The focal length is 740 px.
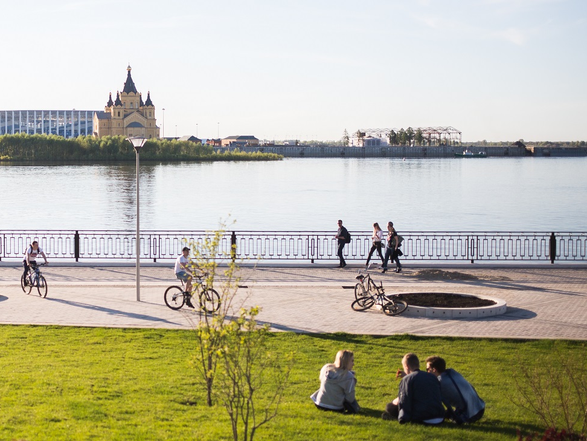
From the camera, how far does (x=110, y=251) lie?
3528 centimetres

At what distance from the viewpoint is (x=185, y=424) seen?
847 centimetres

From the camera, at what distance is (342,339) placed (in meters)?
13.3

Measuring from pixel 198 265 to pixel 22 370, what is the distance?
3.85 m

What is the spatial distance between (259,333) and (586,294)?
13.1m

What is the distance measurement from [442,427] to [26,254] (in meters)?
12.4

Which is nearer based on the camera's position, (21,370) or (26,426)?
(26,426)

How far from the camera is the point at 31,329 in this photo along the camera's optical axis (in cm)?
1368

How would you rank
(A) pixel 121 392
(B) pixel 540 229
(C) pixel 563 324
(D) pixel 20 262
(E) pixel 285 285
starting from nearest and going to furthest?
(A) pixel 121 392 < (C) pixel 563 324 < (E) pixel 285 285 < (D) pixel 20 262 < (B) pixel 540 229

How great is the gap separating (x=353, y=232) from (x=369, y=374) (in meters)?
14.8

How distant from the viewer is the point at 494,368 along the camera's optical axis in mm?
11422

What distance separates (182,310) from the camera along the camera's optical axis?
622 inches

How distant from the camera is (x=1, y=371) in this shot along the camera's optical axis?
10.5 meters

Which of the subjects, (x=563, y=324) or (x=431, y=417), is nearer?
(x=431, y=417)

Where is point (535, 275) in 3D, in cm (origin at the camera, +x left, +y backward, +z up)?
(-693, -2141, -158)

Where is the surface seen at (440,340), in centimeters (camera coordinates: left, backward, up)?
(-260, -1319, -213)

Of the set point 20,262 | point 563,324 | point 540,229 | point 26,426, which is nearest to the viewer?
point 26,426

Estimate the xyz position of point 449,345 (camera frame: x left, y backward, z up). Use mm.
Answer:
(-2683, -12851, -2159)

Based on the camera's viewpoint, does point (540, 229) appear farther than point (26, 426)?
Yes

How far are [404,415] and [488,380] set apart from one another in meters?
2.65

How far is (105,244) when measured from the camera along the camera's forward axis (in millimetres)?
38263

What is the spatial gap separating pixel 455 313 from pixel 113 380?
7711 millimetres

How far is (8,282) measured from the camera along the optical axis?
1962 cm
